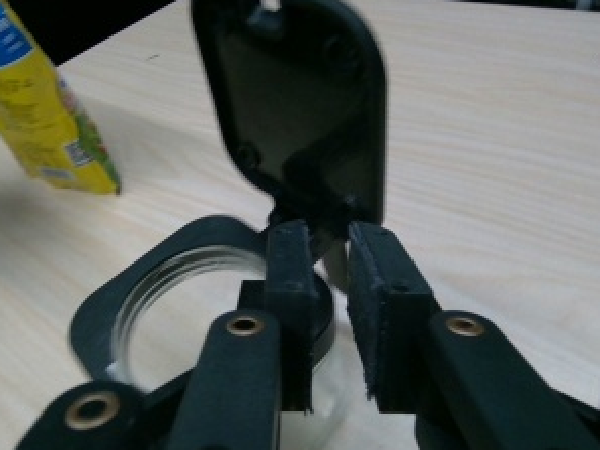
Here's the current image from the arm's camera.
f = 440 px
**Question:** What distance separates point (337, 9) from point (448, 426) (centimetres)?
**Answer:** 7.9 cm

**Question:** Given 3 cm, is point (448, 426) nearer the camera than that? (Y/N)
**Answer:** N

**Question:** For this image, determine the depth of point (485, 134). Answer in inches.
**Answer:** 12.5 in

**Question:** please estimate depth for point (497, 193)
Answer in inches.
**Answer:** 10.8 in

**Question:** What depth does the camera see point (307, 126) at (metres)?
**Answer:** 0.121 m

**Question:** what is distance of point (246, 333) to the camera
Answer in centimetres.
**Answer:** 6.8 cm

